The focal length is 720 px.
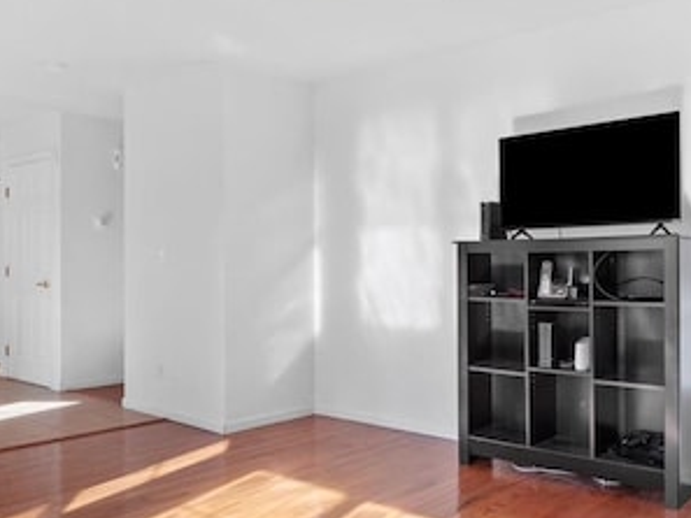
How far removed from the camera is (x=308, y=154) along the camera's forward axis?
5.78 metres

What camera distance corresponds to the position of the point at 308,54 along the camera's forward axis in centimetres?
502

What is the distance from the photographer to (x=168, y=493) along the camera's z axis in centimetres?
363

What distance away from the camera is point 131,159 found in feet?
18.8

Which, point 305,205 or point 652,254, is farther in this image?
point 305,205

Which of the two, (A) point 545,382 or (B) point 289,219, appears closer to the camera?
(A) point 545,382

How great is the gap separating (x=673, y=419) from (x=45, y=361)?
17.5 feet

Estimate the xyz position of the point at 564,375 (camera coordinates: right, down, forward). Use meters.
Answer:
(1.18, 0.65, 4.23)

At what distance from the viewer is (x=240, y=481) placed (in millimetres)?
3884

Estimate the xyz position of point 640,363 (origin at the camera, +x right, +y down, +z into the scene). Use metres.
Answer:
(1.59, 0.58, 4.26)

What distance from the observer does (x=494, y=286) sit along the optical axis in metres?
4.75

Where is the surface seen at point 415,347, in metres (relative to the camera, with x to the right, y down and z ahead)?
(0.46, 0.62, 5.19)

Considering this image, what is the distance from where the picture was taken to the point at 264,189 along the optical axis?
5.39m

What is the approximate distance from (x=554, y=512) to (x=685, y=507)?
66 centimetres

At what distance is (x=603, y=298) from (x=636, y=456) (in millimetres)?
833

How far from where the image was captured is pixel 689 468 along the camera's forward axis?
402 cm

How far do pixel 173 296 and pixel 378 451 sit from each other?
6.36 feet

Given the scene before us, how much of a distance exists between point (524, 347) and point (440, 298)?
707 millimetres

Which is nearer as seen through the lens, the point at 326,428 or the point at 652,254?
the point at 652,254

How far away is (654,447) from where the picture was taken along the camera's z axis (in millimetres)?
4056

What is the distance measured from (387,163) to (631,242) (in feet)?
6.52
